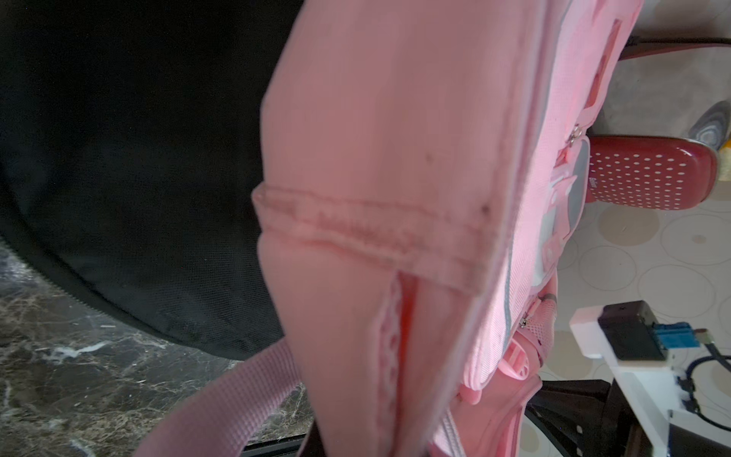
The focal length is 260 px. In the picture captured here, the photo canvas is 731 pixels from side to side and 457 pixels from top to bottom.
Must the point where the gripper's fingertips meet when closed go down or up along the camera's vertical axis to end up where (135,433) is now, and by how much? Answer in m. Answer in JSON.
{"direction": "down", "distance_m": 0.115}

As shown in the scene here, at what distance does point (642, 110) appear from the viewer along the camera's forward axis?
0.410 meters

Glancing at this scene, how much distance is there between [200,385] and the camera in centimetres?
23.8

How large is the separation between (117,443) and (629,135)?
0.735 m

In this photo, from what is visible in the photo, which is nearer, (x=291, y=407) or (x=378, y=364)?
(x=378, y=364)

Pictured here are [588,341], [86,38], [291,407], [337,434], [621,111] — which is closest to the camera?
[337,434]

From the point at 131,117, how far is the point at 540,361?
36.2 cm

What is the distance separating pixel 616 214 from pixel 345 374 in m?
0.888

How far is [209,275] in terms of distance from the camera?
134mm

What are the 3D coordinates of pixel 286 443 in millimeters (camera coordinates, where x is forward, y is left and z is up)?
(315, 96, -250)

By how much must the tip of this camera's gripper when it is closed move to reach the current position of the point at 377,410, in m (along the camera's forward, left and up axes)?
(-0.027, -0.004, 0.004)

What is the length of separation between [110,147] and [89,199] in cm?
2.1

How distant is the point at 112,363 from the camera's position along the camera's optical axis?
0.638 ft

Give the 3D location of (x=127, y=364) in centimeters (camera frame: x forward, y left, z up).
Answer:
(20.0, 18.6, -10.1)

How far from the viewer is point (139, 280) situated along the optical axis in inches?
4.56

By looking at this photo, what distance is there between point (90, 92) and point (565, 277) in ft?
2.946

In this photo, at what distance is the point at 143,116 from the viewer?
0.339 ft

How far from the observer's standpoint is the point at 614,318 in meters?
0.188

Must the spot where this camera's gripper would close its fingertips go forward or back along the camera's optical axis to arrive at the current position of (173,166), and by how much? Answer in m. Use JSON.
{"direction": "forward", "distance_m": 0.018}

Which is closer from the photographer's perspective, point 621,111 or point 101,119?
point 101,119

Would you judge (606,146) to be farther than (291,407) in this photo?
Yes

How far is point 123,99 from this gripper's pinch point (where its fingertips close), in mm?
134

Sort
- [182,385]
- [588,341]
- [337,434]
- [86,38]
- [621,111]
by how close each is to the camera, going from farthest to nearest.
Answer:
[621,111], [182,385], [588,341], [86,38], [337,434]

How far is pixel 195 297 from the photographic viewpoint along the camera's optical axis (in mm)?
134

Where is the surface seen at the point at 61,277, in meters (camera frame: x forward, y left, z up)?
(0.098, 0.117, -0.018)

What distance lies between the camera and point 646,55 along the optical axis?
426mm
